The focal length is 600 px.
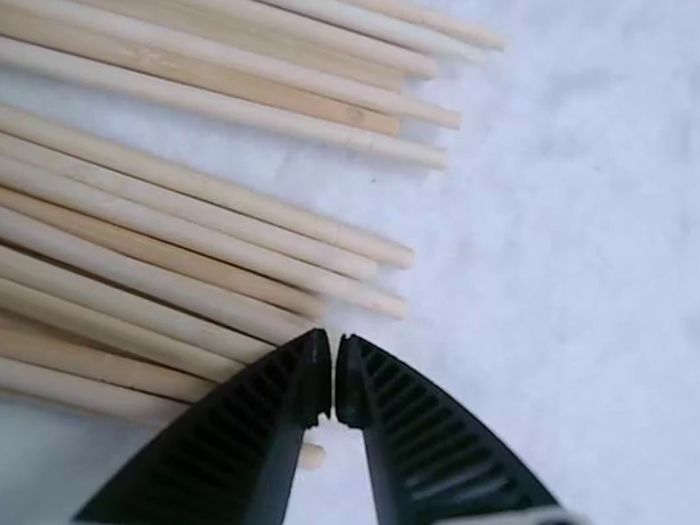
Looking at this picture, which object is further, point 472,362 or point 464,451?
point 472,362

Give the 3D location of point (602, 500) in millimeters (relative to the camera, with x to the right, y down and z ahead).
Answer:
(76, 71, 175)

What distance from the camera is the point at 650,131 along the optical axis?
190 mm

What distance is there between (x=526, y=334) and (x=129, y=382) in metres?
0.11

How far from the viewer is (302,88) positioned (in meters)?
0.16

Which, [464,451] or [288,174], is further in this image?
[288,174]

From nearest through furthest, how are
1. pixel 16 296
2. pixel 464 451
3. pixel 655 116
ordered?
pixel 464 451 → pixel 16 296 → pixel 655 116

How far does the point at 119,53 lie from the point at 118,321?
6.5 centimetres

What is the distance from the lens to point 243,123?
0.516 ft

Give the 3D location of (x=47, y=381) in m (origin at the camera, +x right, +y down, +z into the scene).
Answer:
(-0.067, 0.026, 0.135)

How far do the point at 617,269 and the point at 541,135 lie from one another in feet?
0.16

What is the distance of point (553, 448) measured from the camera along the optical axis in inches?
6.81

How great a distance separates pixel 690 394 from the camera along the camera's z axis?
18.6 cm

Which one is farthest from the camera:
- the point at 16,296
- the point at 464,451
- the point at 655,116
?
the point at 655,116

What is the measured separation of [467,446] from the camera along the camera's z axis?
98 millimetres

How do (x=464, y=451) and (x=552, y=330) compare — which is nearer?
(x=464, y=451)

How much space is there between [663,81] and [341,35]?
108mm

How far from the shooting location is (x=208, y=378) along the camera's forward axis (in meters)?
0.14

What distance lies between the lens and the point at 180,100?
0.499 feet

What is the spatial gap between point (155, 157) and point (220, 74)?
0.088 ft

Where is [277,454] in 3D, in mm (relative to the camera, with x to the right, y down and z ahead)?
(-13, 34, 106)

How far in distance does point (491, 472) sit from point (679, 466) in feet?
0.41

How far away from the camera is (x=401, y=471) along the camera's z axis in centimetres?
9.3
